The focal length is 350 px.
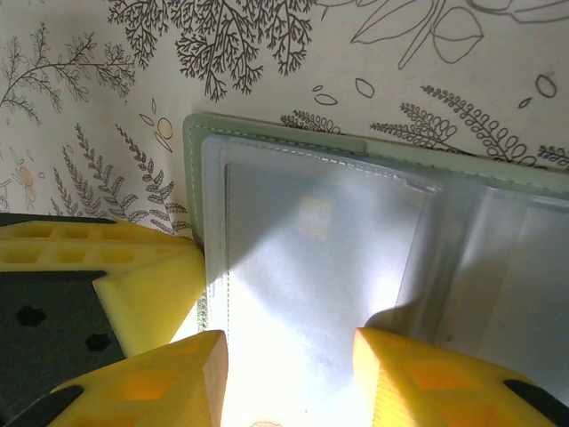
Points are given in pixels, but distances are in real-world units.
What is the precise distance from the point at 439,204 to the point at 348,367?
5.7cm

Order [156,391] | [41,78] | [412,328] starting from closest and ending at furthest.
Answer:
[156,391], [412,328], [41,78]

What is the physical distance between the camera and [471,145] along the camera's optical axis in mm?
72

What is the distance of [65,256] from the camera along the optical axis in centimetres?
9.9

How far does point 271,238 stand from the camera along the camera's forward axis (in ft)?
0.326

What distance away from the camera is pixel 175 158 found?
0.122 meters

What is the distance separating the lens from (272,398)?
0.417ft

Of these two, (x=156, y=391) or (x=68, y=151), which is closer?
(x=156, y=391)

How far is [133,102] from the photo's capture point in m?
0.124

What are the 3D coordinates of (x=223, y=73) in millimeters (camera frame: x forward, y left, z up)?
(100, 18, 40)

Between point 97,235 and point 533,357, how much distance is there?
12.9 centimetres

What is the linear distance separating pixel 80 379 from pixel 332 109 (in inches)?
3.13

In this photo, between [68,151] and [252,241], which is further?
[68,151]

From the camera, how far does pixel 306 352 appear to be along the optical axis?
4.25 inches

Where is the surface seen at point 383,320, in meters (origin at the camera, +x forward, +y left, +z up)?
(0.088, -0.025, -0.027)

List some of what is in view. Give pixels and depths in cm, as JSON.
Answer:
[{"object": "card holder", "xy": [267, 133], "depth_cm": 9.8}]

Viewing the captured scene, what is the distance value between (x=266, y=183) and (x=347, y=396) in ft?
0.227

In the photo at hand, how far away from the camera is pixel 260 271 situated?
10.6cm
